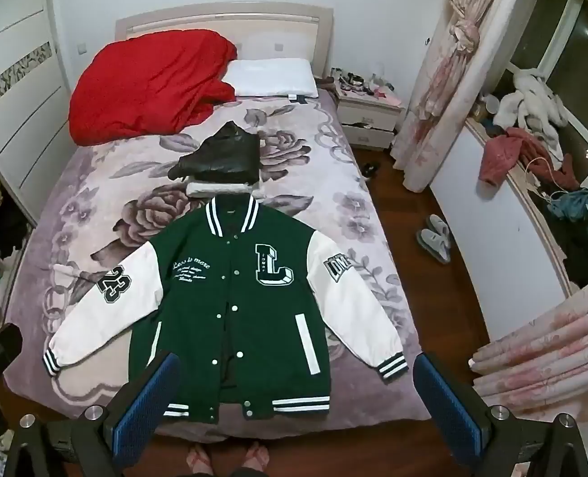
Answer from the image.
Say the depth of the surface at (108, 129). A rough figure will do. Approximately 973 millimeters.
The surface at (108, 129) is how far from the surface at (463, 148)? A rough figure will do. Approximately 1806 millimeters.
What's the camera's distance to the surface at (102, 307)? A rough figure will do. Approximately 590 millimeters.
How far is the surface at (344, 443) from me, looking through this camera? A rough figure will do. Approximately 791 millimeters.
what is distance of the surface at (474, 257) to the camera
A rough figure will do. Approximately 1258 millimeters.
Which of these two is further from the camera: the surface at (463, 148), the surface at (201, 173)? The surface at (463, 148).
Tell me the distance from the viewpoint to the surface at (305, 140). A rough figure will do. Approximately 1146 millimeters.
